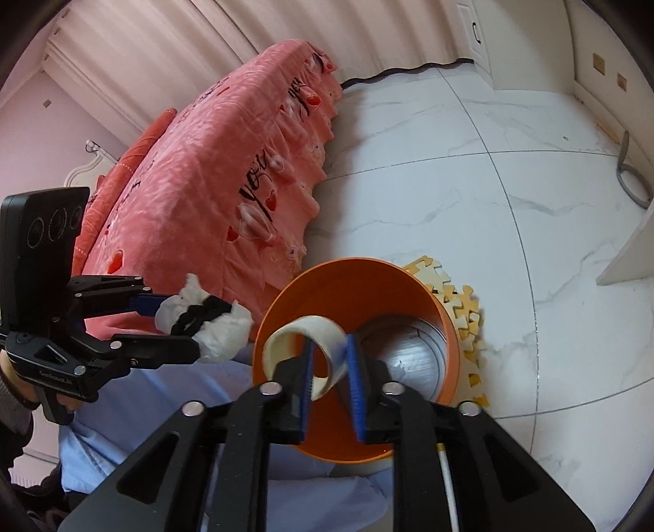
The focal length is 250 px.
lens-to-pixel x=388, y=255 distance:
68.0 cm
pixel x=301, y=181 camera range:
74.7 cm
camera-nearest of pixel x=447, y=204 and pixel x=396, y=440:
pixel x=396, y=440
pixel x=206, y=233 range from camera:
41.6 cm
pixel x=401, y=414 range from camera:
6.8 cm
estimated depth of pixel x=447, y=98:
85.9 cm
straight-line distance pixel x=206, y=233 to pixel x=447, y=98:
117.6 cm
